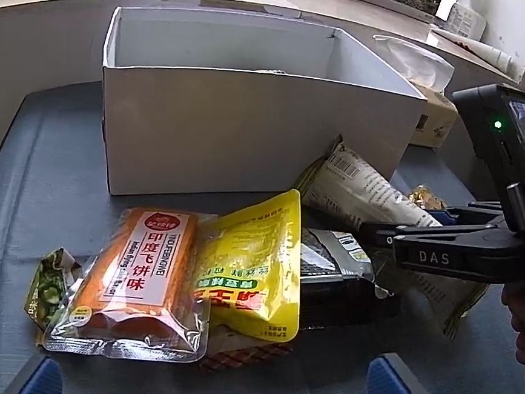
[request] Tell me the width of the crinkled yellow snack bag at (249, 270) in the real world. Answer in inches.
[reply] Width-wise, the crinkled yellow snack bag at (249, 270) comes in at 2.6 in.
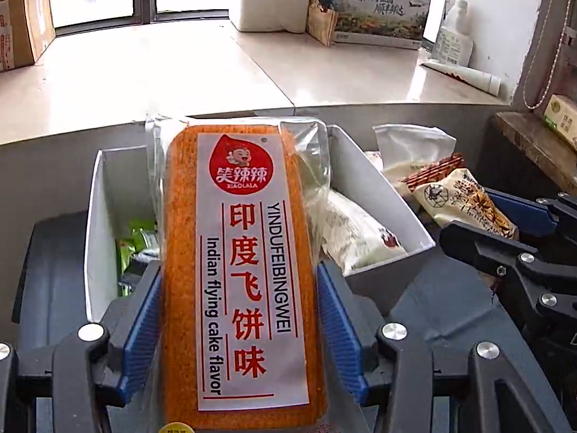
[request] Tell me the width of the orange flying-cake packet at (238, 259) in the real world. Answer in inches.
[reply] Width-wise, the orange flying-cake packet at (238, 259) comes in at 2.1 in.
